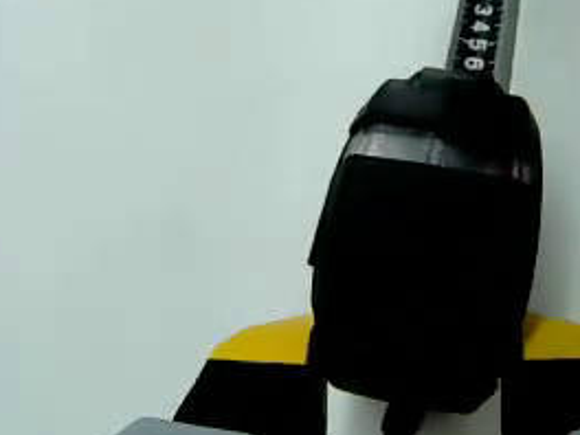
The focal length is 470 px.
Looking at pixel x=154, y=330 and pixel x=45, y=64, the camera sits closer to pixel x=154, y=330.
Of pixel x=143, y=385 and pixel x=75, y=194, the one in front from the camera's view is pixel x=143, y=385.
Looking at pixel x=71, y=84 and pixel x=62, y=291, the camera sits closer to pixel x=62, y=291.
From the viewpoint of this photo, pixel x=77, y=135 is 23.7 cm away.
